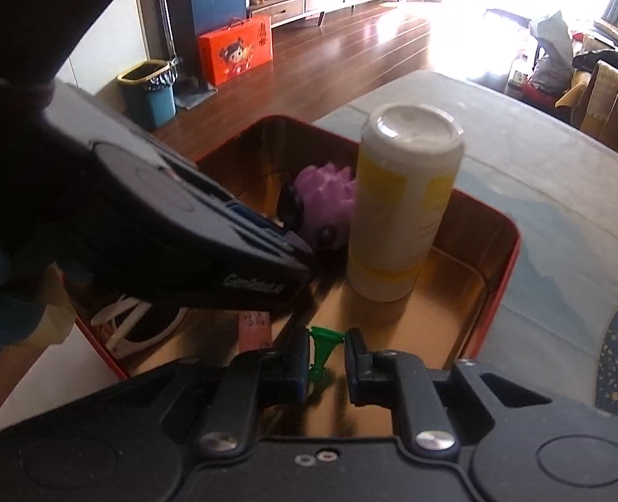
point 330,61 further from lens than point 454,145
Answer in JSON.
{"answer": true}

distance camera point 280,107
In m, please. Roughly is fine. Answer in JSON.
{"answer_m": 1.8}

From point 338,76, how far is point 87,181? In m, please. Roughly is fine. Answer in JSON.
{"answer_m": 2.2}

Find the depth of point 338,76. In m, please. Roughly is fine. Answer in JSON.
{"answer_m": 2.0}

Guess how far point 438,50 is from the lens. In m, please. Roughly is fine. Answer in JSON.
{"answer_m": 2.4}

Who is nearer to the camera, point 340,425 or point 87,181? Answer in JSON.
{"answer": "point 87,181"}

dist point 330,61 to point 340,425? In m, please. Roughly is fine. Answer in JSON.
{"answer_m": 2.4}

